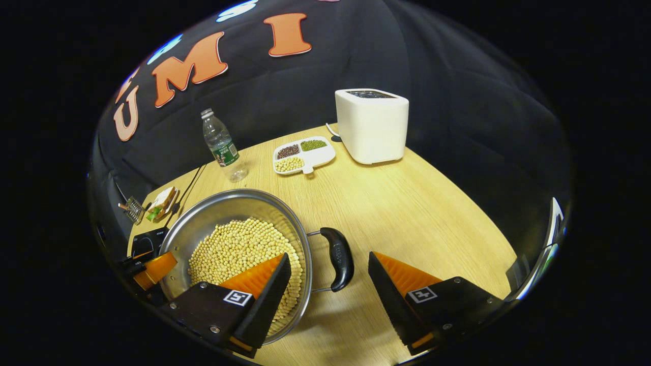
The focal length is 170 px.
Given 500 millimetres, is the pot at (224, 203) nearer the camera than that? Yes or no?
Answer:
yes
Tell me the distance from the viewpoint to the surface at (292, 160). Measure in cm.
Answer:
37.5 centimetres, roughly.
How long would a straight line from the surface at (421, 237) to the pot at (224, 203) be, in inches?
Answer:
That's roughly 12.2 inches.
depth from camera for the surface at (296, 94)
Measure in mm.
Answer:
I'd say 517 millimetres.
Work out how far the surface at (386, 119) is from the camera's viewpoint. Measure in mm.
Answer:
Approximately 251 millimetres.
